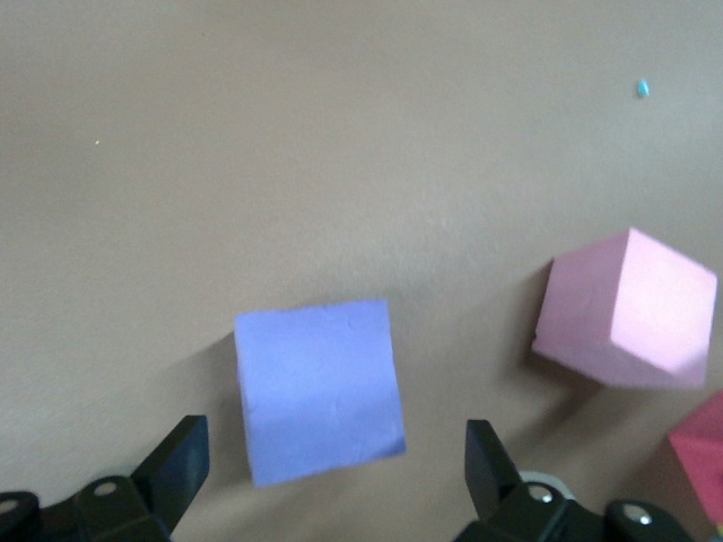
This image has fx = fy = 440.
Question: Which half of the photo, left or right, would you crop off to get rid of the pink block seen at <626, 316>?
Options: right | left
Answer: right

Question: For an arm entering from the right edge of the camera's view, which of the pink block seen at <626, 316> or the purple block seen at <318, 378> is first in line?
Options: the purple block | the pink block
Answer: the pink block

